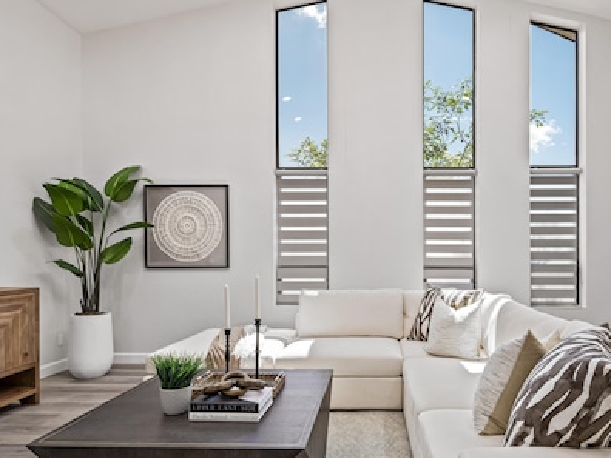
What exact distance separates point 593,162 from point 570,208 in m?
0.48

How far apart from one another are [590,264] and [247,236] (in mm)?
3283

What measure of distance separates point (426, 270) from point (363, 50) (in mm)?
2187

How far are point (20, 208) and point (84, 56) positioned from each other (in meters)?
1.72

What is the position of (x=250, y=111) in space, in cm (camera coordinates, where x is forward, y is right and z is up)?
(512, -50, 113)

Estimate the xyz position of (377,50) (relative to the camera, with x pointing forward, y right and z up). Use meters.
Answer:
(4.88, 0.70, 1.69)

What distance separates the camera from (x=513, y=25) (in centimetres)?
475

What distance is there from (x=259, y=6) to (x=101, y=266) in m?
2.89

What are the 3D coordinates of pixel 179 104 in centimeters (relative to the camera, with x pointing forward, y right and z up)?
(522, -119, 120)

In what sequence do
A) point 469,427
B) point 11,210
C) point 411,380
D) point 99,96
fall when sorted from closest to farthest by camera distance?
1. point 469,427
2. point 411,380
3. point 11,210
4. point 99,96

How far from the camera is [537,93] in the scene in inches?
188

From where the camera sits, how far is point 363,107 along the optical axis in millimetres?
4872

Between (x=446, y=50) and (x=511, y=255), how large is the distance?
6.88ft

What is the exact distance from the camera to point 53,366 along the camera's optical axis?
482 cm

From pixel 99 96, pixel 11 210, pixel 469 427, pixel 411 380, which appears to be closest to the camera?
pixel 469 427

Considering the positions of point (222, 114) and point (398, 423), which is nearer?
point (398, 423)

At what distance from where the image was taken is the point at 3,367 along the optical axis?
3.59 m

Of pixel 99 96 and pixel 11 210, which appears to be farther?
pixel 99 96

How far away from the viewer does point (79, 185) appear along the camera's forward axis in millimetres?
4822

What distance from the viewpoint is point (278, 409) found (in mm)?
2064

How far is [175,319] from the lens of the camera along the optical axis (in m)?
5.11

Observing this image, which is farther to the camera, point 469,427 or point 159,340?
point 159,340

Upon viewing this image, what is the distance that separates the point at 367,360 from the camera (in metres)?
3.36
